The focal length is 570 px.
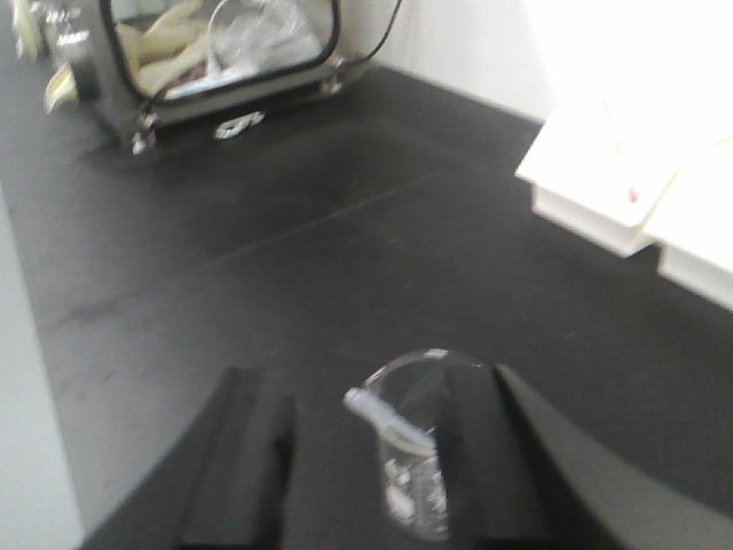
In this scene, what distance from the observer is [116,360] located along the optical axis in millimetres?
529

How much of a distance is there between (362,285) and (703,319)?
0.322 meters

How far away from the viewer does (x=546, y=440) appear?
0.272 ft

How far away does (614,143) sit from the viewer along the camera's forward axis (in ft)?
2.215

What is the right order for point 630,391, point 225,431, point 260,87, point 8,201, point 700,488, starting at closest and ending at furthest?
point 225,431 → point 700,488 → point 630,391 → point 8,201 → point 260,87

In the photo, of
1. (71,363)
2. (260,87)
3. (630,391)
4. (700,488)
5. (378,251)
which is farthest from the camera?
(260,87)

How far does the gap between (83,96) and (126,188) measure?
225mm

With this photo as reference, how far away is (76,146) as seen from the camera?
38.02 inches

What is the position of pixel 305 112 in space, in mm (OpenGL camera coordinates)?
(-115, 267, -1027)

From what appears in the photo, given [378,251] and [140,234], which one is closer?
[378,251]

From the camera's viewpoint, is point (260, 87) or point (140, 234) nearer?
point (140, 234)

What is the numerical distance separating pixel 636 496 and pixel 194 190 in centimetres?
79.5

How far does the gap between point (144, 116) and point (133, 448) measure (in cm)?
61.0

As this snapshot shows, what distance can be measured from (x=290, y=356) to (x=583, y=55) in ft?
1.982

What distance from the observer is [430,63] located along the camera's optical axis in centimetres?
109.2

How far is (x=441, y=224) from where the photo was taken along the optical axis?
68.6 cm

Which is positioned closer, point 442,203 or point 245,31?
point 442,203

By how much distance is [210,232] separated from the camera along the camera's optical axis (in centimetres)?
70.7

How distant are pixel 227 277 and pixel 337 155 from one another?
32.3 cm

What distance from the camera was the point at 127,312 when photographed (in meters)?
0.586

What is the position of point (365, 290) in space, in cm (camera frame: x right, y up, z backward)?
(-0.3, -3.2, -58.9)

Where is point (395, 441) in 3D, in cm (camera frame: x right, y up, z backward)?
(1.5, -10.3, -32.1)

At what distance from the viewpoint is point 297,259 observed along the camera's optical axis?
2.114 ft
